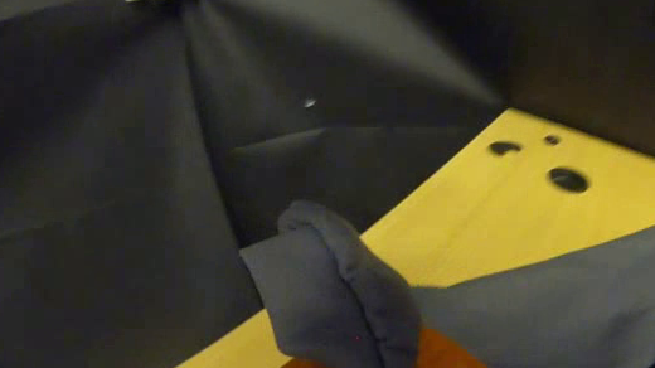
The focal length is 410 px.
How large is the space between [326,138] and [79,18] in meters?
0.445

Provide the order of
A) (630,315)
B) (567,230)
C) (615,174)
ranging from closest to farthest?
(630,315), (567,230), (615,174)

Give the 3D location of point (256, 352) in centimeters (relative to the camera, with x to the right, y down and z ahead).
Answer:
(-5.6, 14.1, 27.2)

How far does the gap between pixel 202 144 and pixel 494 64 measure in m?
0.458

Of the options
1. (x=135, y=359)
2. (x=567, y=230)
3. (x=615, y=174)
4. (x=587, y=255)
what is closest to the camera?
(x=587, y=255)

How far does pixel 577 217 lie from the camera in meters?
0.365

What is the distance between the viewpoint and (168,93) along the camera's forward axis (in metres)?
0.551

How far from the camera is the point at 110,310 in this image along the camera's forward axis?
0.627m

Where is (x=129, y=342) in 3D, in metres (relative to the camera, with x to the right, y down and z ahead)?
(-0.400, 0.358, 0.673)

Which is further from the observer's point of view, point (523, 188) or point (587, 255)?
point (523, 188)

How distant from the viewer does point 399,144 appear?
0.655 m

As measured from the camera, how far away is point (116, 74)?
496mm

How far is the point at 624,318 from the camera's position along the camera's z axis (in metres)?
0.233

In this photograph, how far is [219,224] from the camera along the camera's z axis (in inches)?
25.54

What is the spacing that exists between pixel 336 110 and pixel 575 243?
430 millimetres

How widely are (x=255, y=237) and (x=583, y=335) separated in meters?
0.562

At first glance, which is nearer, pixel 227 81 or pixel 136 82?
pixel 136 82

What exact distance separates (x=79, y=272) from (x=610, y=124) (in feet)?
2.793

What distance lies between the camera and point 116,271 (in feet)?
1.991

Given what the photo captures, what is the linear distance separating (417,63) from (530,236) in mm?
348

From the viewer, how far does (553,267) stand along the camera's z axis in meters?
0.303

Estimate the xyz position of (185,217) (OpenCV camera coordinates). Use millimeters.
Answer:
(-231, 64, 627)

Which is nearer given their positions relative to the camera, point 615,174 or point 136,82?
point 615,174
